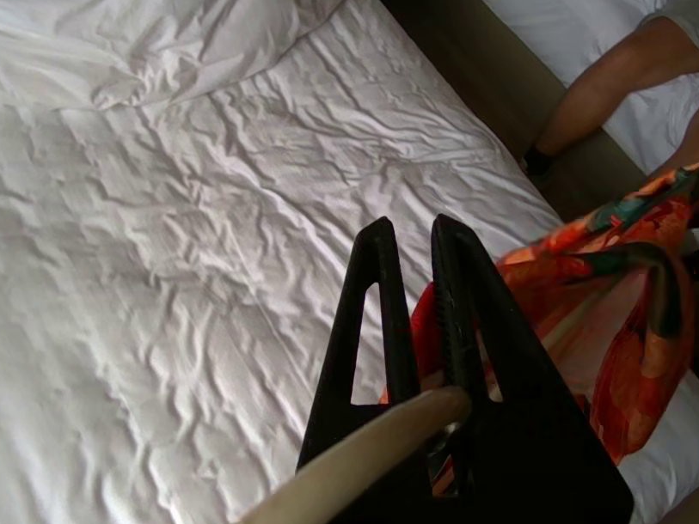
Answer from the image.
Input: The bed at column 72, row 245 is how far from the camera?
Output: around 0.867 m
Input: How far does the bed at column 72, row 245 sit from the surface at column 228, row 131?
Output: around 0.331 m
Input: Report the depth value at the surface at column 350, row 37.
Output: around 1.176 m
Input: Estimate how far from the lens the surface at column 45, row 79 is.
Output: around 0.935 m
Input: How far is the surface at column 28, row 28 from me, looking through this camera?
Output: around 0.879 m
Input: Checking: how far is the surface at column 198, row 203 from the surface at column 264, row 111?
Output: around 0.234 m
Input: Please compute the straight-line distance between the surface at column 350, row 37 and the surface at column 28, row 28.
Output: around 0.594 m
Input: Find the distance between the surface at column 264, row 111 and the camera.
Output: around 1.048 m
